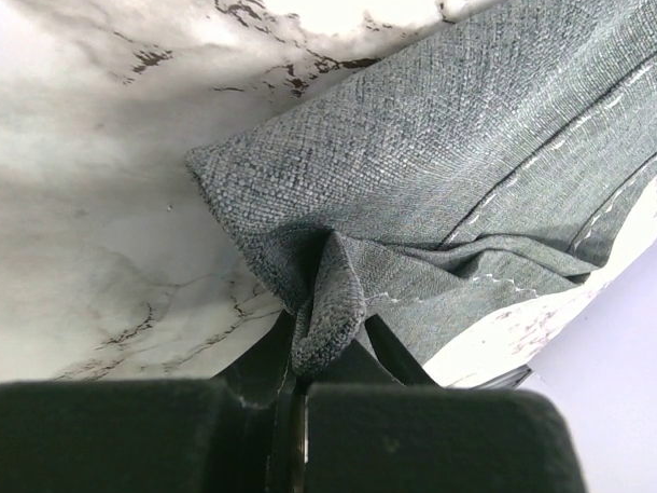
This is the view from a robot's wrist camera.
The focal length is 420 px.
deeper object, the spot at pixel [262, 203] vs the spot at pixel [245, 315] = spot at pixel [245, 315]
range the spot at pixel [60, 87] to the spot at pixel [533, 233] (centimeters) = 24.5
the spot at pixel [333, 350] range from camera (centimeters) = 9.1
